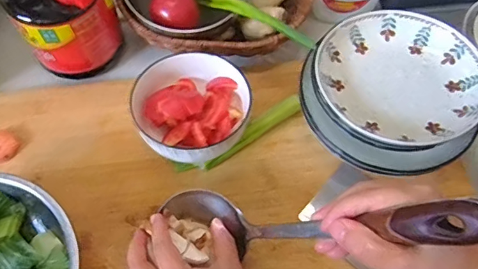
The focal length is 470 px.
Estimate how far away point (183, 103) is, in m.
0.482
